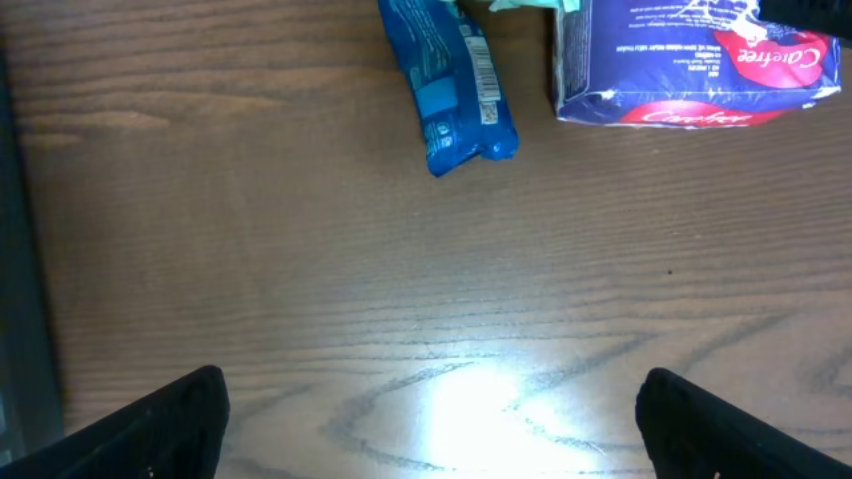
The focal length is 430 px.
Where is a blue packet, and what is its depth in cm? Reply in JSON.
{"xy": [435, 37], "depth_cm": 23.3}
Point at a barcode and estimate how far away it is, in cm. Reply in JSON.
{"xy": [477, 47], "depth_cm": 23.2}
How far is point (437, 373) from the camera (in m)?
0.278
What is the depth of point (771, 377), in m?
0.269
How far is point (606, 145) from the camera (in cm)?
26.5
